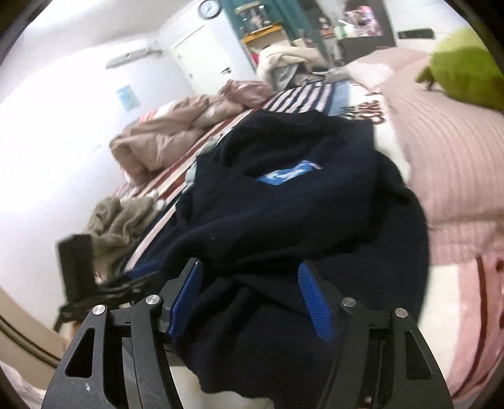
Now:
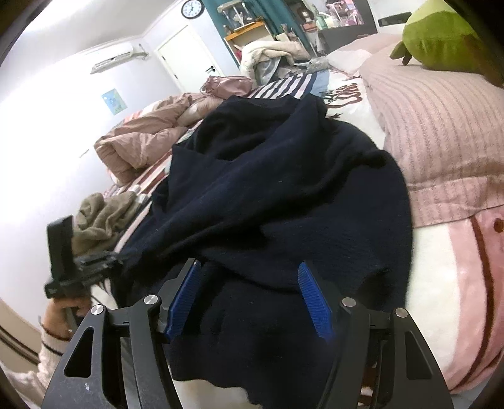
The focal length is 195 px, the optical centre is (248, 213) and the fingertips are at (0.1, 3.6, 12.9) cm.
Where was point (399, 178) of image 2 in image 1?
[420, 218]
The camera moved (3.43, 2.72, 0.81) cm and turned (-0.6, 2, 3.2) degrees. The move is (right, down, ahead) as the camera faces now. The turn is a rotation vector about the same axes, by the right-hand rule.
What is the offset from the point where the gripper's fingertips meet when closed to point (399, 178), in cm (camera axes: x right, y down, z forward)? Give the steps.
Same point in image 1: (420, 218)
Lens distortion: too large to triangulate
Depth ≈ 14.0 cm
Right of the camera ≈ 14.2 cm
Down from the camera ≈ -3.3 cm
From the fingertips = (right, down, depth) - fingertips = (14.2, -3.3, 14.0) - (0.1, 3.6, 12.9) = (14.1, -6.9, 1.1) cm
Is that point where the fingertips would close? no
